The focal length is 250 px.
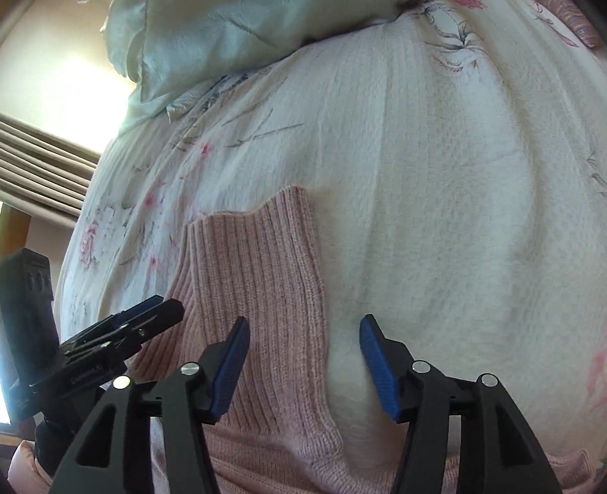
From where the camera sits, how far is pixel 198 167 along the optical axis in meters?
0.214

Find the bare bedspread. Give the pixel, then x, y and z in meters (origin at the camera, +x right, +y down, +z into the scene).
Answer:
[444,224], at (0.075, -0.013, 0.116)

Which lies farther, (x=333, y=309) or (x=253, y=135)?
(x=253, y=135)

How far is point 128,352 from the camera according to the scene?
0.118 m

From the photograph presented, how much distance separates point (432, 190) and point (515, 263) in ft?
0.205

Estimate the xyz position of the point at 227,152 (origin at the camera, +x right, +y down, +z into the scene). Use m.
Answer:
(-0.068, -0.086, 0.202)

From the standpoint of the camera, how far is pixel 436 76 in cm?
13.8

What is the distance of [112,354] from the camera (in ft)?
0.336

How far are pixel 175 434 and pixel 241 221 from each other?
0.132 m

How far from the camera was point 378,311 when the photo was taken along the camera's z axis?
115 millimetres

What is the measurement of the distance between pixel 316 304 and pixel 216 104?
0.840ft

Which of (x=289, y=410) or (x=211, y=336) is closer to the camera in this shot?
(x=289, y=410)

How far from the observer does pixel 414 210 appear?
0.125 metres

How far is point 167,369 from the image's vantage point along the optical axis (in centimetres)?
14.7

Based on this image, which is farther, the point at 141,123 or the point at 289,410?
the point at 141,123

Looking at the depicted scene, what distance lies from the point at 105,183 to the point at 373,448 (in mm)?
588

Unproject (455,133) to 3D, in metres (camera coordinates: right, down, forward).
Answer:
(0.098, -0.075, 0.125)

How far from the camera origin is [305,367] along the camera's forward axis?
0.372 ft

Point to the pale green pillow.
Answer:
(233, 27)
